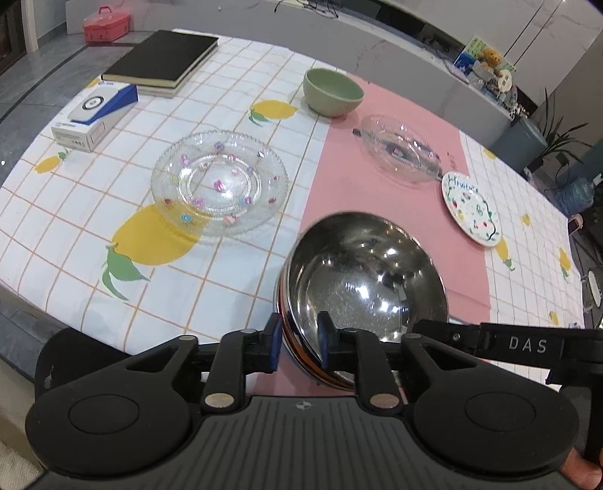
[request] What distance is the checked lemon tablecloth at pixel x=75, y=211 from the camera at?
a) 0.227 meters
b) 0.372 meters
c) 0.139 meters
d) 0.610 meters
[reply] a
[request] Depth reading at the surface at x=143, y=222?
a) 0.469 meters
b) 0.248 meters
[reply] b
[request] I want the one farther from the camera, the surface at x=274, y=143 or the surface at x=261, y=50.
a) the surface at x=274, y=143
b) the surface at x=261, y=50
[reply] b
